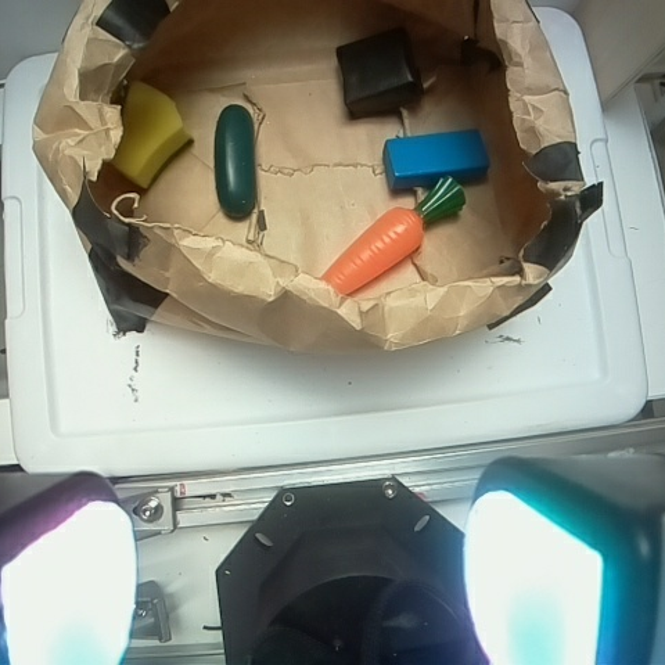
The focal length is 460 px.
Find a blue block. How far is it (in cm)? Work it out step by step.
Position in the image: (417, 160)
Edge pixels: (385, 165), (486, 154)
Apparent size = √((486 - 385)² + (165 - 154)²) = 102 px
Physical size ≈ 6.8 cm
Distance from the camera = focal length × physical size / apparent size = 460 × 6.8 / 102 = 30.7 cm
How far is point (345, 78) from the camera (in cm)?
30.6
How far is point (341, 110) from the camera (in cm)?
31.9
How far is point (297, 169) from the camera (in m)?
0.314
